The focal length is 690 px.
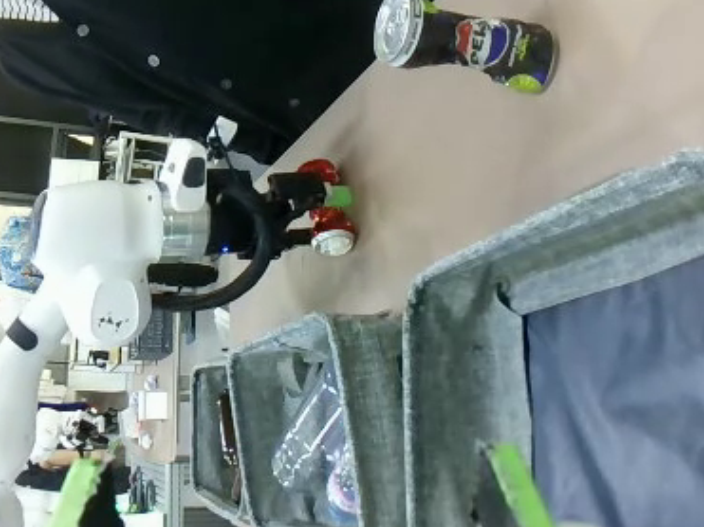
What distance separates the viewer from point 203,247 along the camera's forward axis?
68.5cm

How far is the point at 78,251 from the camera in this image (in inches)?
24.55

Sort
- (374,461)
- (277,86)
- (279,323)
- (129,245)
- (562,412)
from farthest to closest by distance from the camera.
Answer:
(279,323)
(277,86)
(129,245)
(374,461)
(562,412)

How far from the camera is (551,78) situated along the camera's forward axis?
493mm

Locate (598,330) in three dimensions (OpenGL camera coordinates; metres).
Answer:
(0.162, -0.043, -0.427)

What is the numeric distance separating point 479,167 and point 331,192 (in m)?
0.249

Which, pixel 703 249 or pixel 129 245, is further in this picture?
pixel 129 245

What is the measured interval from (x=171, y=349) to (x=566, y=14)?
2196mm

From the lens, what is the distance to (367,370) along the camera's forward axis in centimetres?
56.0

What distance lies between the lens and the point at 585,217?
35.6 centimetres

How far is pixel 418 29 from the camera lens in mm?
437

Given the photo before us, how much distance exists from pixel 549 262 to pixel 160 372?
2.258 meters

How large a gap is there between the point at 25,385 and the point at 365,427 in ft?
1.200

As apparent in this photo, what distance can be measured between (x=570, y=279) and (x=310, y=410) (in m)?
0.442

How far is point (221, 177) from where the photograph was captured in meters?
0.692

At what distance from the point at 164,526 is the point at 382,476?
6.482 ft

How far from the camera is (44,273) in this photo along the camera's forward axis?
24.92 inches

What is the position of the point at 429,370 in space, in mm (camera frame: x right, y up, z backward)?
(57, -78, -492)

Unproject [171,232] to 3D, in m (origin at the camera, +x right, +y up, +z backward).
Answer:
(-0.179, 0.032, -0.664)

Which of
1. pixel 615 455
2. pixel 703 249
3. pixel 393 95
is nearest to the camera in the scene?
pixel 703 249

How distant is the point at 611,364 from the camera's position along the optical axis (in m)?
0.412

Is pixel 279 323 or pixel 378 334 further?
pixel 279 323

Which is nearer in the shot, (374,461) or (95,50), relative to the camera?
(374,461)
